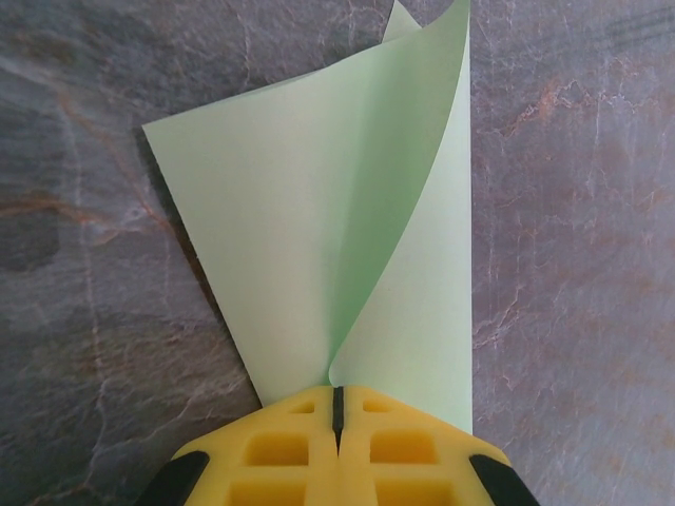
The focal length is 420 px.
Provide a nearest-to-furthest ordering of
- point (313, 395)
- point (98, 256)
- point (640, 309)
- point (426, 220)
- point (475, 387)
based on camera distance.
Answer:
point (98, 256), point (313, 395), point (426, 220), point (475, 387), point (640, 309)

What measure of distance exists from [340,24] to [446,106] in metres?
0.040

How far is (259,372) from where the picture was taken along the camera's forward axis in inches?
3.26

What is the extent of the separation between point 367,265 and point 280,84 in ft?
0.144

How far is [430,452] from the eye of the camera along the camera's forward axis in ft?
0.216

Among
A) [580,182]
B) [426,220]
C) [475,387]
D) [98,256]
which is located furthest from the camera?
[580,182]

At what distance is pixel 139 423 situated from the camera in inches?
2.67

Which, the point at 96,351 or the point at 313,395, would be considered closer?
the point at 96,351

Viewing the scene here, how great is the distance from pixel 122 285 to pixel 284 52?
0.168 ft

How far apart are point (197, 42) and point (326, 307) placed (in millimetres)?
56

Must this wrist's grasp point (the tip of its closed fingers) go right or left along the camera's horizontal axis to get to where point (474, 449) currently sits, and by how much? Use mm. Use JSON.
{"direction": "right", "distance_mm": 21}

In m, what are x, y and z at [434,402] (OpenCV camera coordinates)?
(0.029, 0.043, 0.119)

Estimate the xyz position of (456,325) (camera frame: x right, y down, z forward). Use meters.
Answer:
(0.037, 0.021, 0.125)

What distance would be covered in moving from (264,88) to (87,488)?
0.239 feet

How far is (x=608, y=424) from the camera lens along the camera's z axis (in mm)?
278

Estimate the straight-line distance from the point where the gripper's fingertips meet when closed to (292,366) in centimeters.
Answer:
1.6

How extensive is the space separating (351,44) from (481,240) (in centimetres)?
7.6

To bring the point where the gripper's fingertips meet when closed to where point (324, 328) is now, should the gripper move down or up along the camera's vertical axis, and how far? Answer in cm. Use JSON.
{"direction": "up", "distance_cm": 1.8}

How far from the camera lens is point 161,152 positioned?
0.066 meters

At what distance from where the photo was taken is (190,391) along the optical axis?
73 millimetres

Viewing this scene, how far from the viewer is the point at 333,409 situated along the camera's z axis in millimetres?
78

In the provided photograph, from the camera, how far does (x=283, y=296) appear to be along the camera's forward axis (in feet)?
0.274

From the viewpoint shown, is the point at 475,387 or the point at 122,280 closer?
the point at 122,280

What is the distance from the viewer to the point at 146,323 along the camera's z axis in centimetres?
6.7

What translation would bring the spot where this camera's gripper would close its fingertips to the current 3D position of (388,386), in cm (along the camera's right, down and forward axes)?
(1.3, -0.1, 1.2)

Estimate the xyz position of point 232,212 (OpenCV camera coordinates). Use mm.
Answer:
(-18, -7, 75)

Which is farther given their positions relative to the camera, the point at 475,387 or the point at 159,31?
the point at 475,387
